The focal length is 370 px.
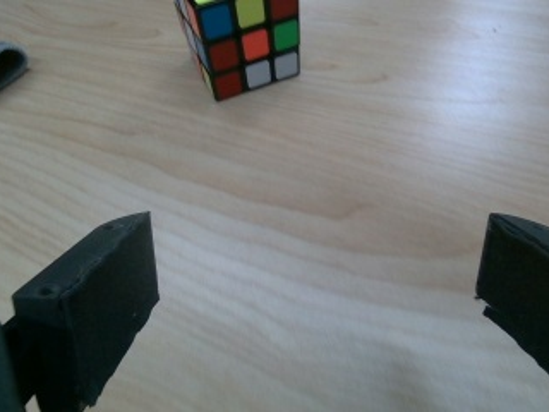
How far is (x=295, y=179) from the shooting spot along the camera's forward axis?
0.605ft

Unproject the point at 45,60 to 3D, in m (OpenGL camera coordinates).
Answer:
(-0.161, 0.102, -0.266)

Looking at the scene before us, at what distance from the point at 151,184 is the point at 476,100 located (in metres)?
0.184

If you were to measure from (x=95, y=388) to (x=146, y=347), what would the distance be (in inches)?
3.07

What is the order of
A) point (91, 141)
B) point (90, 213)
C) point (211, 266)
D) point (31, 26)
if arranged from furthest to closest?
point (31, 26) > point (91, 141) > point (90, 213) > point (211, 266)

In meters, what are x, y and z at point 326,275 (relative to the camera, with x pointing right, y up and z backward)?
(0.022, -0.029, -0.153)

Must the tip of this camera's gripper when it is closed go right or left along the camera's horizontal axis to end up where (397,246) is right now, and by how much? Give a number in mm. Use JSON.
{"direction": "right", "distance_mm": 40}

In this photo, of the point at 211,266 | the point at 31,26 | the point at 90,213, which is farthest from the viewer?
the point at 31,26

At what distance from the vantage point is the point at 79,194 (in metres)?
0.190

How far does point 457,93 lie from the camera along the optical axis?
0.693 feet

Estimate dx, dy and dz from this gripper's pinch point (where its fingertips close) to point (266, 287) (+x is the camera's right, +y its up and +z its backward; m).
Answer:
(-0.015, -0.027, -0.041)

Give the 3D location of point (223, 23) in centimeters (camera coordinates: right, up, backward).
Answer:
(-2.5, 9.2, -18.7)

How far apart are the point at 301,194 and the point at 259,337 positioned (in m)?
0.069

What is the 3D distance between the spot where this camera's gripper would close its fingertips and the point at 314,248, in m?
0.051

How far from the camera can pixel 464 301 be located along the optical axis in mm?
142

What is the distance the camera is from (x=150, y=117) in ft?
0.724

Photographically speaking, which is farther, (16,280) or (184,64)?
(184,64)

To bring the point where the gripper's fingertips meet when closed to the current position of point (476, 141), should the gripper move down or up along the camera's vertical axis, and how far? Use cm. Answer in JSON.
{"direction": "up", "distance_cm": 4.0}

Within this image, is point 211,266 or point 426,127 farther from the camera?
point 426,127

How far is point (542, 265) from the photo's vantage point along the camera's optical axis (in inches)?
2.80

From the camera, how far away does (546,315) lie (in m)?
0.071

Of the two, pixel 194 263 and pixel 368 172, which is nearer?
pixel 194 263

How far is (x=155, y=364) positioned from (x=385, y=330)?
0.284ft

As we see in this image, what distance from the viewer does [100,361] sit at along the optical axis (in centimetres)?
7.1

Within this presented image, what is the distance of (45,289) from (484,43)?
27.5 cm

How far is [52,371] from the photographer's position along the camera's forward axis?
2.51 inches

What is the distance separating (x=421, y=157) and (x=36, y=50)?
0.909 ft
